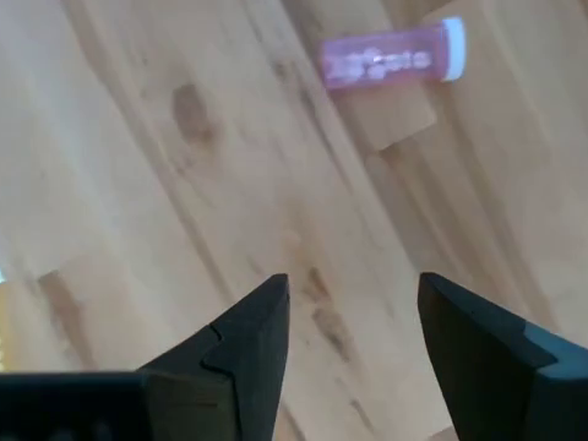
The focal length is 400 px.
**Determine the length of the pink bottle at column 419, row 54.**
66 millimetres.

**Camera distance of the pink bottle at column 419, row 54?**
191 millimetres.

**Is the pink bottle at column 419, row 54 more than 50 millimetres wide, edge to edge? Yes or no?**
No.

